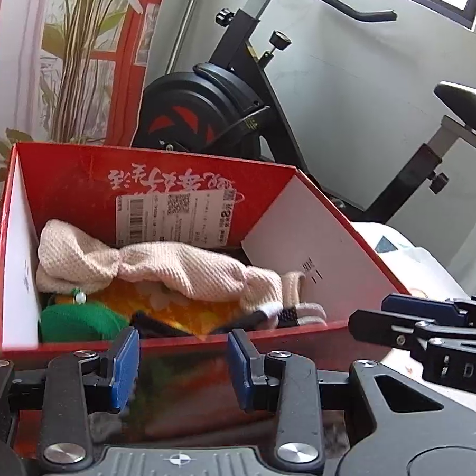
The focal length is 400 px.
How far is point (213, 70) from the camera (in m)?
1.022
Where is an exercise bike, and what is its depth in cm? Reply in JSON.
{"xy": [218, 109], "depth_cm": 105.6}
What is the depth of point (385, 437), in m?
0.059
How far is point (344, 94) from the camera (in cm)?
108.3
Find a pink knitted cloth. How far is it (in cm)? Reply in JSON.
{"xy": [75, 259], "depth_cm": 31.9}
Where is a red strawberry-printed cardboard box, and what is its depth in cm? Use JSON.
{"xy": [268, 209], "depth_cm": 45.5}
